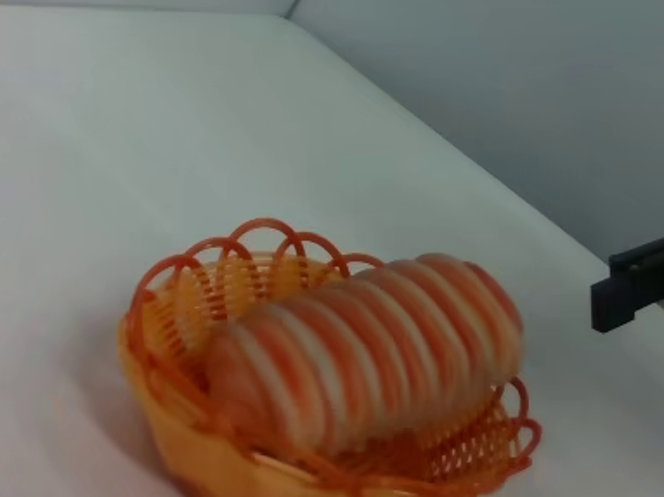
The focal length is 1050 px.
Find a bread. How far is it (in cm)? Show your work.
Pixel: (389, 350)
Opposite edges: (340, 283), (392, 433)
Span in the image = √((392 − 340)² + (433 − 283)²) = 159 px
Actual span ≈ 5.7 cm
Depth = focal length × actual span ÷ span in the image = 1050 × 5.7 ÷ 159 = 37.6 cm
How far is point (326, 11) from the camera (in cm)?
92.3
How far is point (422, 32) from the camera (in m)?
0.897
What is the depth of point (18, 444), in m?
0.334
